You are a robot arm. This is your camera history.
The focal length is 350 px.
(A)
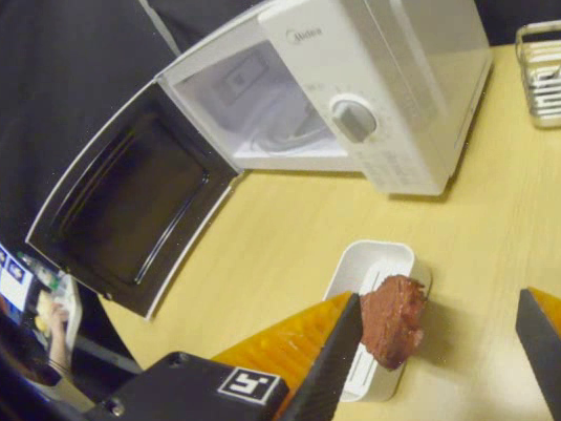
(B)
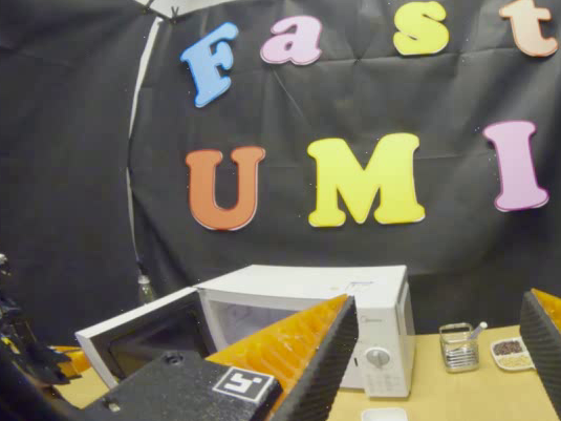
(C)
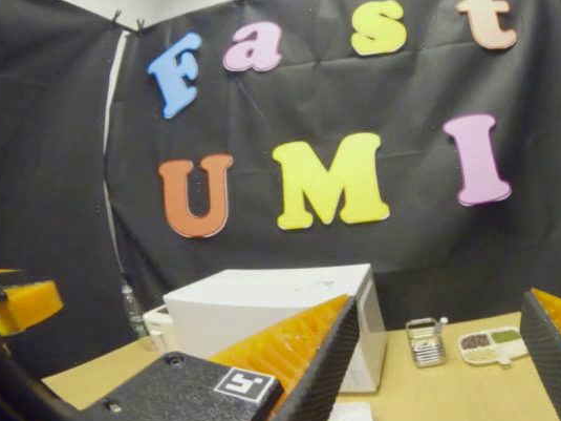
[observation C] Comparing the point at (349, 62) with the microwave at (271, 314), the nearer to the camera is the microwave at (271, 314).
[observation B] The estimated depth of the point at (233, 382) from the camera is 86 mm.
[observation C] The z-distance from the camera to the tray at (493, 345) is 621 mm.
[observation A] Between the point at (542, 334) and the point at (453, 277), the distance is 184 mm.
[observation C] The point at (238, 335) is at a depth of 634 mm.
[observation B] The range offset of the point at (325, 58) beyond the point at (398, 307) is 496 mm.
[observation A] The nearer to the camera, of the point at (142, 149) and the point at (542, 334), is the point at (542, 334).
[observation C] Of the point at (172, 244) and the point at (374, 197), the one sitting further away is the point at (172, 244).
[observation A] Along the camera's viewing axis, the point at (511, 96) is 342 mm out.
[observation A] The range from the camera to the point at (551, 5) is 338 mm.
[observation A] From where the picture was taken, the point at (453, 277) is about 262 mm away.
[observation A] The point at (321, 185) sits 467 mm from the camera.
